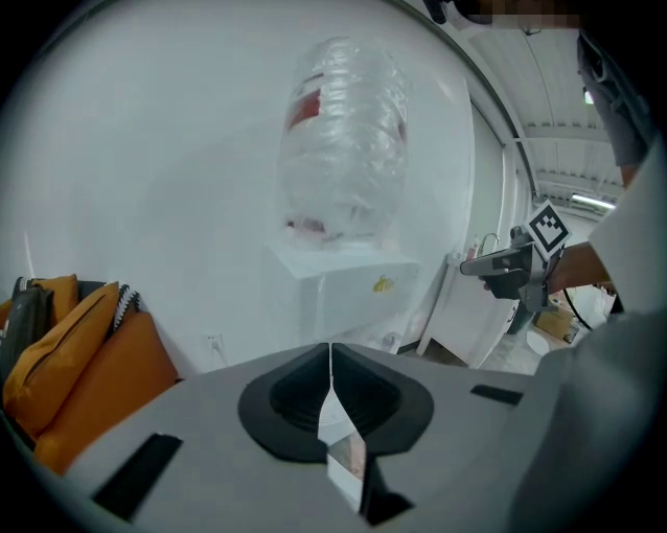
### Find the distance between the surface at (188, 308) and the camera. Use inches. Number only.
18.9

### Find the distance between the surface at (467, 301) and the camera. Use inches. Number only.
32.1

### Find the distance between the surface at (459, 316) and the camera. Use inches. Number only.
34.4

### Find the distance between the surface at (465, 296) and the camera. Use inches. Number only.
32.6

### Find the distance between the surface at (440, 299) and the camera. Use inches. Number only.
39.6

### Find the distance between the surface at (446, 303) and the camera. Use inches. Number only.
37.8

